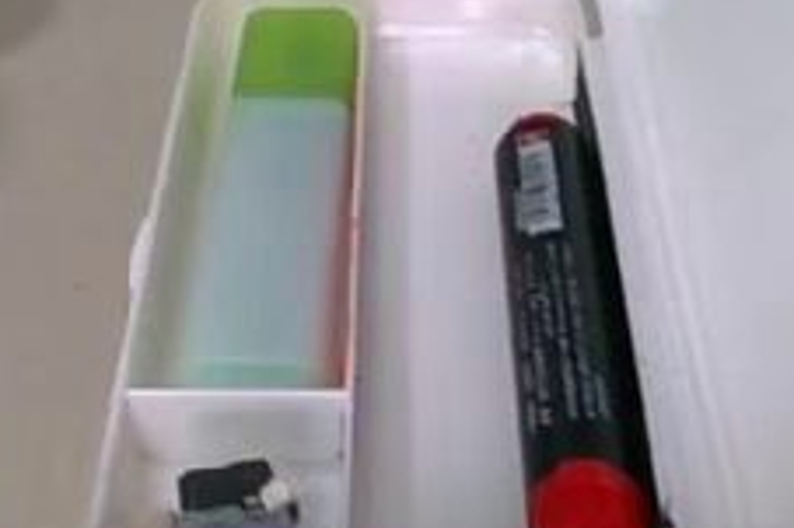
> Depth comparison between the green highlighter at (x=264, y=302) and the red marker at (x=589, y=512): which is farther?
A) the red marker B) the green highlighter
B
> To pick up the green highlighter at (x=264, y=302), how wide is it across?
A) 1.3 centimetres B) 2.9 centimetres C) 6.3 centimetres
B
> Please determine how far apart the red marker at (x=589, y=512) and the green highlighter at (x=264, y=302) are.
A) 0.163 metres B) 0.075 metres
B
